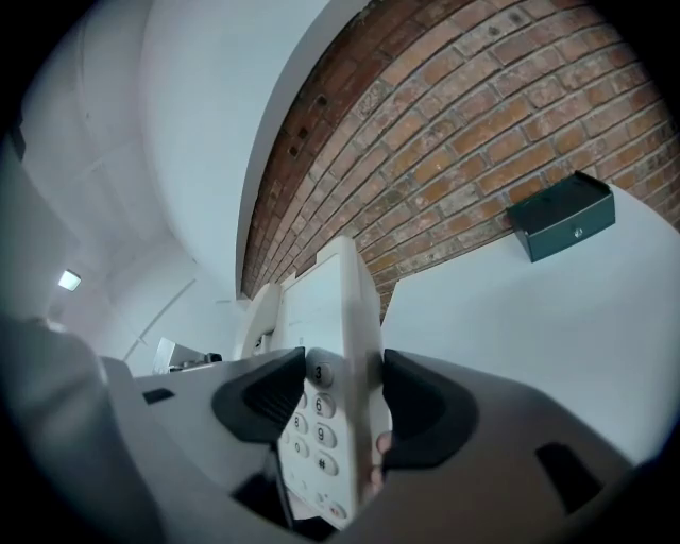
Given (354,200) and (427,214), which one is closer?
(427,214)

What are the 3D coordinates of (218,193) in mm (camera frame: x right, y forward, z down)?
(-579, 600, -366)

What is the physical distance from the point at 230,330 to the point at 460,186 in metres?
2.838

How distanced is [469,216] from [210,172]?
98.9cm

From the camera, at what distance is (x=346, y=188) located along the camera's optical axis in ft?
1.630

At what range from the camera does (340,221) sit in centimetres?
59.9

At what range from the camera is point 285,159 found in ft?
1.692

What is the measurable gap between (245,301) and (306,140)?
2476mm

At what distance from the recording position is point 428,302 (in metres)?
0.438

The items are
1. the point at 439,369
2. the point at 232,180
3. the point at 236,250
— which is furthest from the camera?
the point at 236,250

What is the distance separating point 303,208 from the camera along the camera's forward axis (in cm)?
64.0

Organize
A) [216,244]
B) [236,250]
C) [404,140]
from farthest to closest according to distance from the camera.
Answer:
[216,244] → [236,250] → [404,140]

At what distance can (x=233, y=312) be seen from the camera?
2.138 m

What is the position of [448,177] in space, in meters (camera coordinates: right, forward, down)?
(0.276, 0.336, -0.244)

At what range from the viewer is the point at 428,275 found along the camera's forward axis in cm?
51.6

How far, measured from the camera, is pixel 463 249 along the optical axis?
43.3cm

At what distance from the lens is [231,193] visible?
558 mm

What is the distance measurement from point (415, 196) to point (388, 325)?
15.97 inches

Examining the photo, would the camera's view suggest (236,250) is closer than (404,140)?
No

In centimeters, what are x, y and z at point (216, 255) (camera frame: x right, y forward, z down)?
(-112.4, 121.9, -14.7)

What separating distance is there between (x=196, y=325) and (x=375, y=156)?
9.255 feet

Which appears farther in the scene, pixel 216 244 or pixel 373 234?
pixel 216 244

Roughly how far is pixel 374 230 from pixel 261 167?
478mm
